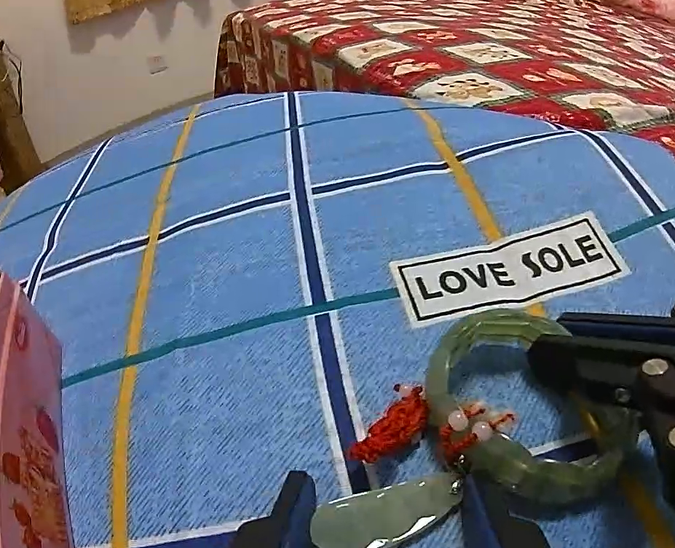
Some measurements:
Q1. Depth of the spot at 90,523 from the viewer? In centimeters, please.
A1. 11.5 cm

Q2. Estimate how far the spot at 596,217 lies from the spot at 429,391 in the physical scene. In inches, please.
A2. 4.8 in

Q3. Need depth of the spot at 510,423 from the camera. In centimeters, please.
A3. 12.4 cm

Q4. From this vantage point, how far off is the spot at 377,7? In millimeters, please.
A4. 826 mm

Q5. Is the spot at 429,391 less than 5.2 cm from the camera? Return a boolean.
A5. false

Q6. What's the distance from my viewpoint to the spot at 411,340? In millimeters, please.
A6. 154 mm

